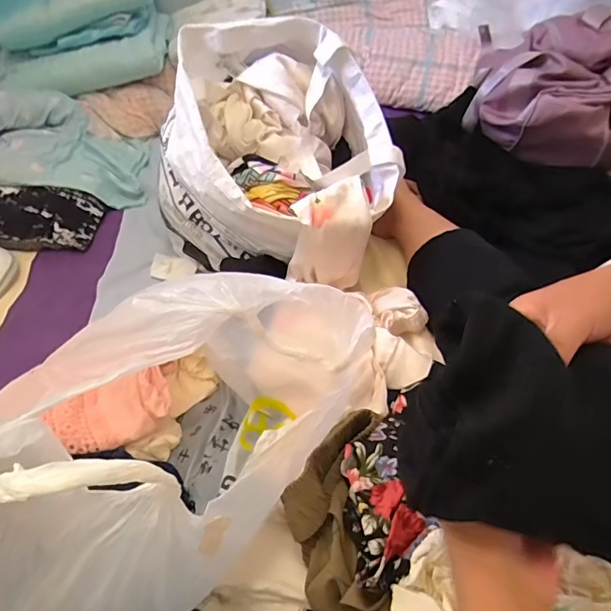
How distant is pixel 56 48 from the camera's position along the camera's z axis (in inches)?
45.14

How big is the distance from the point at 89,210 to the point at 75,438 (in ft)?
1.870

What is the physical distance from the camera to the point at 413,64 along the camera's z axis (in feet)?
3.617

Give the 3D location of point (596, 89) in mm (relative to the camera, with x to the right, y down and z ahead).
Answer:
(457, -338, 722)

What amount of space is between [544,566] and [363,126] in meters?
0.661

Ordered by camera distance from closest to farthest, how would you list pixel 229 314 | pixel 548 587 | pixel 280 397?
pixel 548 587 < pixel 229 314 < pixel 280 397

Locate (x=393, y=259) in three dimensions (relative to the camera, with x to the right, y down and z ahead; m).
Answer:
(0.155, -0.080, 0.807)

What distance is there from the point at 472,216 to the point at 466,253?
0.115 metres

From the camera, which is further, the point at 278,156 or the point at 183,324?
the point at 278,156

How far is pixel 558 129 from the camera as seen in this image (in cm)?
74.3

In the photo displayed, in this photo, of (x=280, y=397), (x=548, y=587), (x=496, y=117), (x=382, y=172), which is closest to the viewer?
(x=548, y=587)

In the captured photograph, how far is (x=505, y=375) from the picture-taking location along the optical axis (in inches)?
9.73

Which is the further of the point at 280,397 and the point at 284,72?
the point at 284,72

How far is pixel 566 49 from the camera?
744 mm

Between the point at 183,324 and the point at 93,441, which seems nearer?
the point at 183,324

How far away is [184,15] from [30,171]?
24.98 inches

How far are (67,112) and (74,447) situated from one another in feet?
2.778

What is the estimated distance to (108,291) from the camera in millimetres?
821

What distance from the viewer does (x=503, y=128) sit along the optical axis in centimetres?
79.9

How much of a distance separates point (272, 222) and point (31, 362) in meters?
0.462

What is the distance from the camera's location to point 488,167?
0.835 metres

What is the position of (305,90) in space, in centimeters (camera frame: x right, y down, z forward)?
(0.2, -33.5, 74.0)

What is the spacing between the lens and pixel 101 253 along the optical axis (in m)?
0.903
